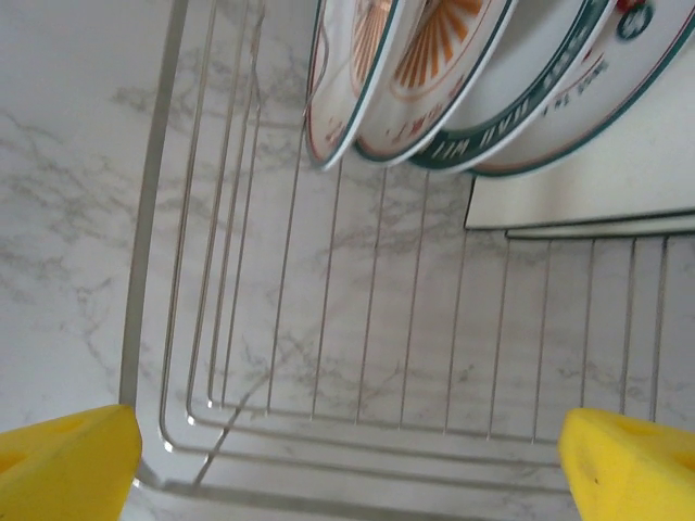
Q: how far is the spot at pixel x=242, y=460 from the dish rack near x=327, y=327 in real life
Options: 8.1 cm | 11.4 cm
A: 11.4 cm
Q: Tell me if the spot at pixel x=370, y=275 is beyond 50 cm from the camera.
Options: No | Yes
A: No
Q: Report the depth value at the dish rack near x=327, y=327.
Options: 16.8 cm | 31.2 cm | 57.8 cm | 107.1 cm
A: 31.2 cm
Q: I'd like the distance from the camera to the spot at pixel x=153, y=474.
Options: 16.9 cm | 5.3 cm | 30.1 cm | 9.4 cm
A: 30.1 cm
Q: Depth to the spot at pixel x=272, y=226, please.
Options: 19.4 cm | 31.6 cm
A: 31.6 cm
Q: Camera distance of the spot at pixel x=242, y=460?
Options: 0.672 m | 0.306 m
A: 0.306 m
